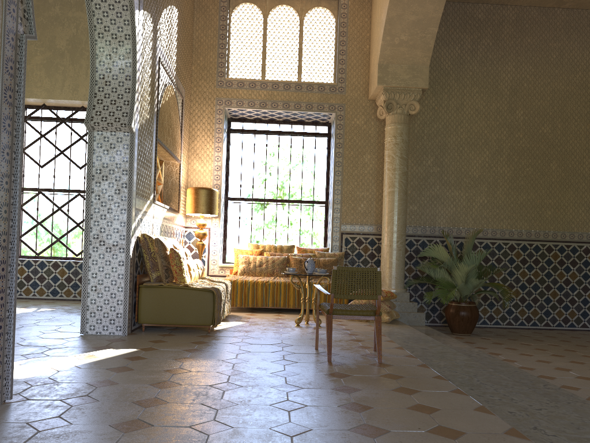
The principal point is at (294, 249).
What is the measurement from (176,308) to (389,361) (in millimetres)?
3525

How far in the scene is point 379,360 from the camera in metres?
6.46

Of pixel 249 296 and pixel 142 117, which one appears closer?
pixel 142 117

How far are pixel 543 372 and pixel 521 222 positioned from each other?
20.2 ft

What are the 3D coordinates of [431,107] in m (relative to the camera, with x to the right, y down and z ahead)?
(3.51, -3.65, 13.09)

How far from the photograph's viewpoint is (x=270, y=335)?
8280mm

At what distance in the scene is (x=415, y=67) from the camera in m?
11.9

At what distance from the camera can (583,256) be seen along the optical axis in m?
13.2

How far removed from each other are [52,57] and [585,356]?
13.7 meters

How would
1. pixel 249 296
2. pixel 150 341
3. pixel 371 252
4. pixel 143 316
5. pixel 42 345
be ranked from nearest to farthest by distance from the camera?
pixel 42 345
pixel 150 341
pixel 143 316
pixel 249 296
pixel 371 252

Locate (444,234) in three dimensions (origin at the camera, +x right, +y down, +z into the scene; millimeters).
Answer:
(3828, -398, 13062)

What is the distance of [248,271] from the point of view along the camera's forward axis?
12042mm

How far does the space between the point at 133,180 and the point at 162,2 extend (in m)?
3.84

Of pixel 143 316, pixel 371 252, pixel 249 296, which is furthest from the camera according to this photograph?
pixel 371 252

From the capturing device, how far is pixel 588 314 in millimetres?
13213

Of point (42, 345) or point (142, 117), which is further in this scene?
point (142, 117)

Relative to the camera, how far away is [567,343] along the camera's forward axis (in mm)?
11025

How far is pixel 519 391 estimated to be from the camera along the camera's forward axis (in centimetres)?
527

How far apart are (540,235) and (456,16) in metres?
6.04

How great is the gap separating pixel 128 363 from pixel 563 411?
454 cm

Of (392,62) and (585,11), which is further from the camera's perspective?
(585,11)

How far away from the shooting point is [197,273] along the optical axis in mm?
9584

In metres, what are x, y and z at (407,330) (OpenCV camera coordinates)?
(2.09, 1.50, 9.48)
